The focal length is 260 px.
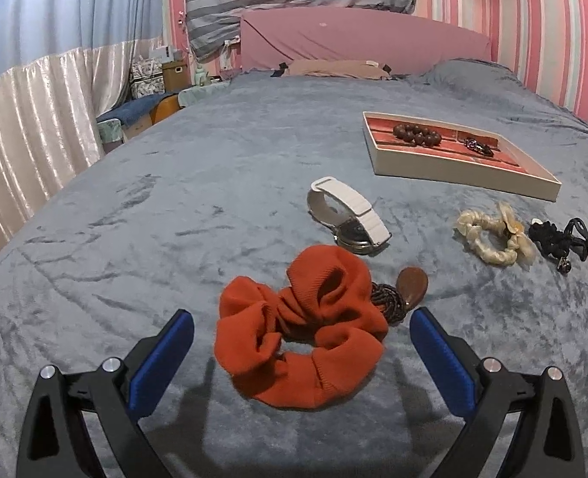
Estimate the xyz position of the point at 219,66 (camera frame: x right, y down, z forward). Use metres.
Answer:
(-0.622, -1.410, 1.771)

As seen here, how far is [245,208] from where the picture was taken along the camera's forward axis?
0.27 m

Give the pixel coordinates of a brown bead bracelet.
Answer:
[417,135]

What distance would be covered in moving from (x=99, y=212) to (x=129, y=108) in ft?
5.11

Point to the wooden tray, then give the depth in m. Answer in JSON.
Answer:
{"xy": [462, 172], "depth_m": 0.284}

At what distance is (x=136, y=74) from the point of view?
4.669 ft

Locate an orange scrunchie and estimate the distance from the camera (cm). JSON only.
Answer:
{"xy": [300, 332], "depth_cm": 14.3}

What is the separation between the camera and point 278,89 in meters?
0.92

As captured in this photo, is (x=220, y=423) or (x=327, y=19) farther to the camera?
(x=327, y=19)

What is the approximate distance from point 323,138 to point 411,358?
387mm

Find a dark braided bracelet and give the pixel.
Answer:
(477, 146)

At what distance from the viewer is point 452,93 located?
1.08 metres

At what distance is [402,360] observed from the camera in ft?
0.45

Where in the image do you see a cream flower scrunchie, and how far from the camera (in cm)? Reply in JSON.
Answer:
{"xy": [494, 236], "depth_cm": 20.9}

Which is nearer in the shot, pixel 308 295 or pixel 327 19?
pixel 308 295

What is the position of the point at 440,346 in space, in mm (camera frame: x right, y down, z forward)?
(53, 40, 80)

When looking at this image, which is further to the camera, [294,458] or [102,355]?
[102,355]

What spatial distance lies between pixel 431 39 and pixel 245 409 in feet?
7.37

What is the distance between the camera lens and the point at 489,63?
3.855 feet

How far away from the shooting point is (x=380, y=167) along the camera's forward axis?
308 millimetres

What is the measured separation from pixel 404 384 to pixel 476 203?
238mm

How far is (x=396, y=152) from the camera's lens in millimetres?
290

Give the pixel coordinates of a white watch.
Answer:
(347, 217)
